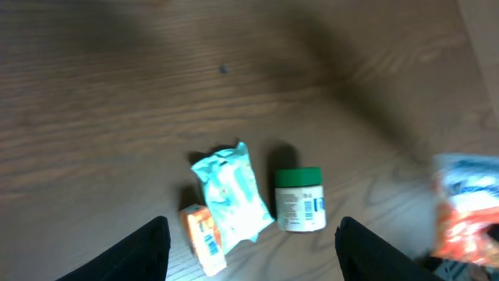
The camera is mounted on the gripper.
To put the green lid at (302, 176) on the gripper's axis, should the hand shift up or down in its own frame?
Down
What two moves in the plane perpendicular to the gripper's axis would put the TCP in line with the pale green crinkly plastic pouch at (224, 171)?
Left: 3.5cm, down: 10.9cm
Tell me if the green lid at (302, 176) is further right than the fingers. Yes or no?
Yes
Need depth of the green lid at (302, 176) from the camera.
33.3cm
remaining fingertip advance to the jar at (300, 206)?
18.8cm
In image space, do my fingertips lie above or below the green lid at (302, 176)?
Below
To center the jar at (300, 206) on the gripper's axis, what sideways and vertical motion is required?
Right: 6.4cm, down: 15.0cm
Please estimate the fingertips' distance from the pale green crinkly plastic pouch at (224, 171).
23.8cm
